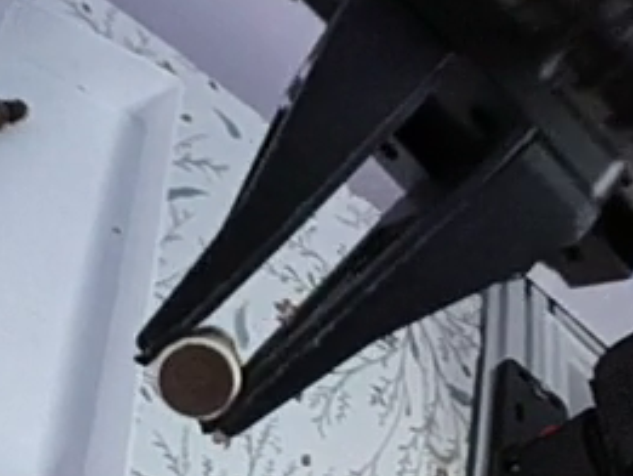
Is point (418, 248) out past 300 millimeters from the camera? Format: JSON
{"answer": false}

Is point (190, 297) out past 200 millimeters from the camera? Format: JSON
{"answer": false}

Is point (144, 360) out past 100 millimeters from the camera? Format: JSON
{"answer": true}

